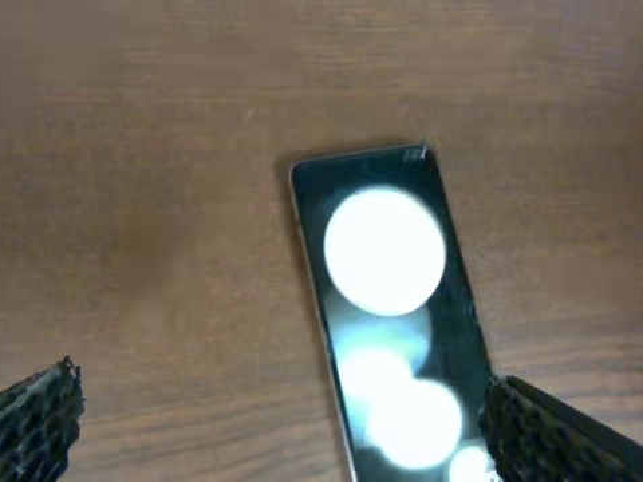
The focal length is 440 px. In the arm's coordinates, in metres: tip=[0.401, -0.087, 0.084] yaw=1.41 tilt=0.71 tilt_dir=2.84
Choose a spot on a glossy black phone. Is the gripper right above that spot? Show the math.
Glossy black phone: pixel (391, 308)
Where the gripper would land: (263, 374)
Gap right in the picture ~ 0.054 m
Gap up in the picture ~ 0.028 m
Picture right, in the arm's axes = (cos(yaw), sin(yaw)) = (cos(1.41), sin(1.41)) = (0.160, 0.987)
Picture up, in the arm's axes = (-sin(yaw), cos(yaw)) = (-0.987, 0.160)
Move = gap right * picture right + gap up * picture up = 0.054 * (0.160, 0.987) + 0.028 * (-0.987, 0.160) = (-0.019, 0.058) m
Goal = tip + move = (0.401, -0.087) + (-0.019, 0.058) = (0.382, -0.029) m
Distance to move = sqrt((-0.019)**2 + 0.058**2) = 0.061 m
Lined up (within 0.02 m)? 0.061 >= 0.02, so no
